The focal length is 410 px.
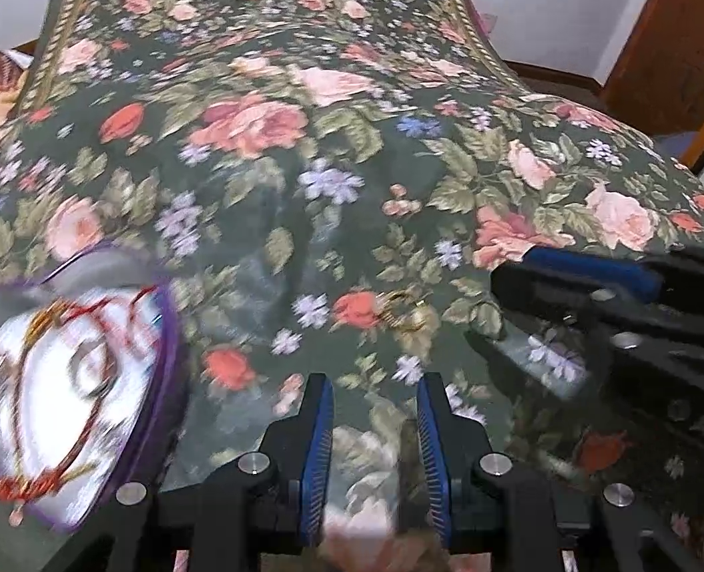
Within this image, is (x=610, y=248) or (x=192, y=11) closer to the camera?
(x=610, y=248)

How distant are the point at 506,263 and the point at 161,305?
0.400 feet

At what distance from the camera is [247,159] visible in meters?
0.184

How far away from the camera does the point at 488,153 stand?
0.222 m

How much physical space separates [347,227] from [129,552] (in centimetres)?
15.8

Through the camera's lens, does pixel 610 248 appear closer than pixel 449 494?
No

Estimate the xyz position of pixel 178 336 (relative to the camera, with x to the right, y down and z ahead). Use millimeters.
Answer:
(-61, 18, 134)

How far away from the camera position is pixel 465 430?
0.089m

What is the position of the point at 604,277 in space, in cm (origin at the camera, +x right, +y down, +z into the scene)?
(9.0, -0.3, 12.7)

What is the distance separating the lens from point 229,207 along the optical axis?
0.180 m

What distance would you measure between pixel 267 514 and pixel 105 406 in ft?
0.245

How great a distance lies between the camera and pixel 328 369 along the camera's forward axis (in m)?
0.158

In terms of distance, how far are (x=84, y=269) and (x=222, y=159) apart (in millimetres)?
85

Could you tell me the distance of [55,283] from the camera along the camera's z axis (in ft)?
0.420

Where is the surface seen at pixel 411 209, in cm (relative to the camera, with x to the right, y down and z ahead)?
(2.9, -3.8, 19.7)

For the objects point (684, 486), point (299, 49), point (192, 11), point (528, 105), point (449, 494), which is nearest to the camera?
point (449, 494)

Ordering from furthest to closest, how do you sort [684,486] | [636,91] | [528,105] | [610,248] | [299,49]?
1. [636,91]
2. [299,49]
3. [528,105]
4. [610,248]
5. [684,486]

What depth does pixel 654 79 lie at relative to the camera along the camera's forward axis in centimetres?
138.4

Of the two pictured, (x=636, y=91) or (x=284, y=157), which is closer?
(x=284, y=157)

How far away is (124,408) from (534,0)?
6.662ft

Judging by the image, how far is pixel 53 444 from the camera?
9.8 centimetres

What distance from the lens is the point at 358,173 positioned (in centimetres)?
19.4

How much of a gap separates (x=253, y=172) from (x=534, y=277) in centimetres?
13.0
